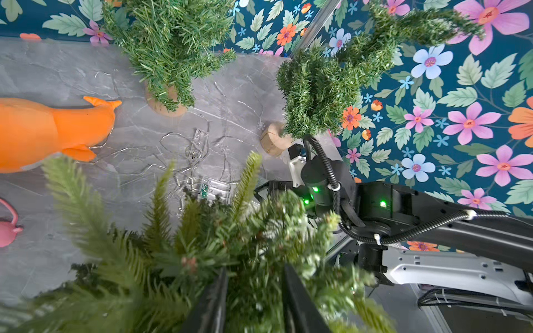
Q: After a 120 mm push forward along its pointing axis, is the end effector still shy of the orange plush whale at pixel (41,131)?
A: Yes.
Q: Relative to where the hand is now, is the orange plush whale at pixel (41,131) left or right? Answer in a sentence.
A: The side of the gripper that the orange plush whale at pixel (41,131) is on is the left.
